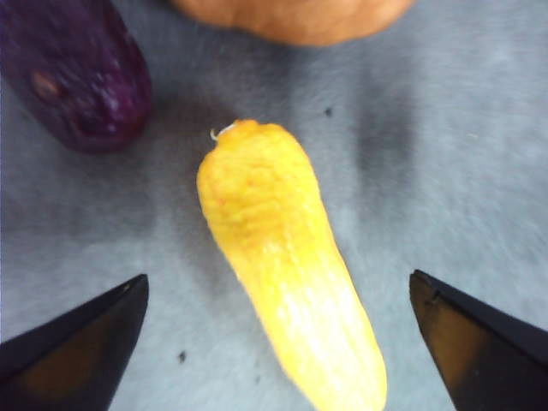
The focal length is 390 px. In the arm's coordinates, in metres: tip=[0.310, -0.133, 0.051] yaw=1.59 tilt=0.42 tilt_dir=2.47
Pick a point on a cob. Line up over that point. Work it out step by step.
Cob: at (282, 266)
Where the gripper would land: (275, 280)
Offset right in the image: about 0.003 m
Offset up in the image: about 0.006 m
Image right, in the arm's axes = (cos(yaw), sin(yaw)) = (cos(1.59), sin(1.59)) = (-0.019, 1.000)
Image up, in the arm's axes = (-sin(yaw), cos(yaw)) = (-1.000, -0.019)
Move = offset right * image right + offset up * image up = 0.003 * (-0.019, 1.000) + 0.006 * (-1.000, -0.019) = (-0.006, 0.003) m
Target = tip + move = (0.310, -0.133) + (-0.006, 0.003) = (0.304, -0.130) m
Length of the move = sqrt((-0.006)^2 + 0.003^2) = 0.007 m
Lined up already (within 0.02 m)? 0.007 < 0.02, so yes
